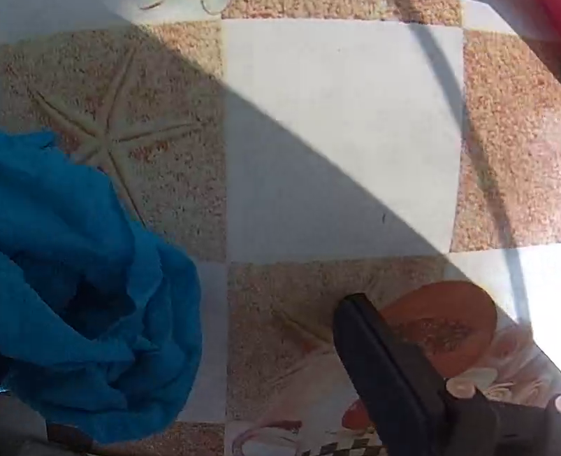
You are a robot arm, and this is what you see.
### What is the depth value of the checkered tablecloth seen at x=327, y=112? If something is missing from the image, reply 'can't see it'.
10.6 cm.

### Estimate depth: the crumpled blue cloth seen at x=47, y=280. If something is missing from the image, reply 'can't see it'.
8.2 cm.

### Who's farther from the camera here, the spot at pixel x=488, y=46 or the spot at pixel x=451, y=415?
The spot at pixel x=488, y=46.

